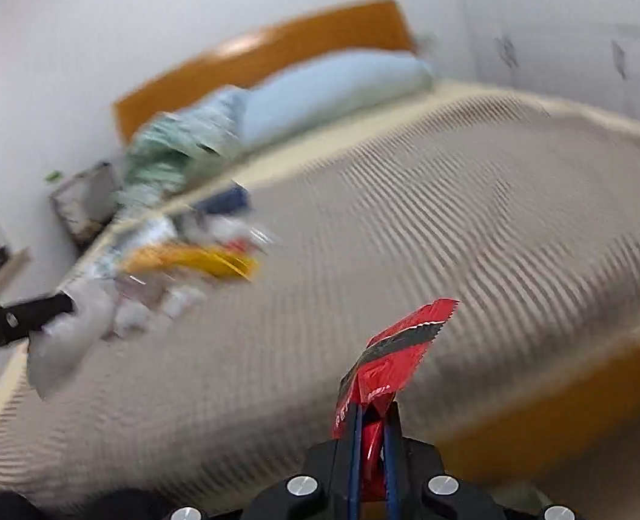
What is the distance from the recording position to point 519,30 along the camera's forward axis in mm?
1467

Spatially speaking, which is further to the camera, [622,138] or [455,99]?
[455,99]

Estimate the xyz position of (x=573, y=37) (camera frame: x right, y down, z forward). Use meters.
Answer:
(1.009, -1.027, 1.123)

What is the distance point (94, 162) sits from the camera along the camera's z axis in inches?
78.90

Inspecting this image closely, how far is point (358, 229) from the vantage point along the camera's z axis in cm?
54.0

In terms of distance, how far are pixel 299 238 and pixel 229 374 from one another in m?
0.274

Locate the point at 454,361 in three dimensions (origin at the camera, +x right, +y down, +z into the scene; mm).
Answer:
(119, 88, 307)

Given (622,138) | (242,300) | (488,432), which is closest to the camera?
(488,432)

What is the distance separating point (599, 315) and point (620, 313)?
0.032 metres

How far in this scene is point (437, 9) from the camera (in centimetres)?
189.3

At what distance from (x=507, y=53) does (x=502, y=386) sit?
2.058 m

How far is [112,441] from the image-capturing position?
33.5 cm

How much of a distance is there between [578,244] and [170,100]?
2.146m

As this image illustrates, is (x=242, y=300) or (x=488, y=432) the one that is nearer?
(x=488, y=432)

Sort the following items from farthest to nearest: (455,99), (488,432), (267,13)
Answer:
(267,13), (455,99), (488,432)

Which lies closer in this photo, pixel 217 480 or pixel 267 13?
pixel 217 480

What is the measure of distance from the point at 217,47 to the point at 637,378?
2.274m

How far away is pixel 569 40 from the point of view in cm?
115.6

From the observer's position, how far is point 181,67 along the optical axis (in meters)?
1.846

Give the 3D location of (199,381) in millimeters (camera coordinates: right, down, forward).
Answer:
(-129, 122, 362)

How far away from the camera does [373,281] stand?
409 millimetres

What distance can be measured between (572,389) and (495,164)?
0.415 meters

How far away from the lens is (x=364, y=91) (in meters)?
1.401
